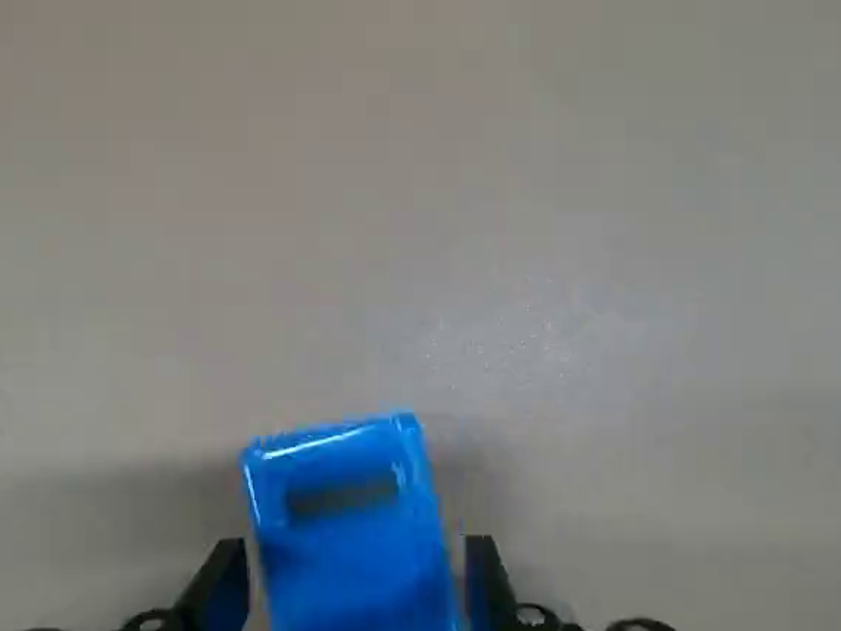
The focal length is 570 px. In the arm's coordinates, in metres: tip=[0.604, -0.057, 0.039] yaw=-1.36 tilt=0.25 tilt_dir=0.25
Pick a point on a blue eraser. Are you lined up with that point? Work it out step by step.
Blue eraser: at (352, 546)
Going straight down, the gripper lands at: (360, 555)
Offset right in the image ~ -0.002 m
Offset up in the image ~ 0.004 m
Image right, in the arm's axes = (cos(yaw), sin(yaw)) = (cos(-1.36), sin(-1.36)) = (0.209, -0.978)
Image up, in the arm's axes = (-sin(yaw), cos(yaw)) = (0.978, 0.209)
Move = offset right * image right + offset up * image up = -0.002 * (0.209, -0.978) + 0.004 * (0.978, 0.209) = (0.003, 0.003) m
Target = tip + move = (0.604, -0.057) + (0.003, 0.003) = (0.607, -0.054) m
Length of the move = sqrt(0.003**2 + 0.003**2) = 0.004 m
Lined up (within 0.02 m)? 0.004 < 0.02, so yes
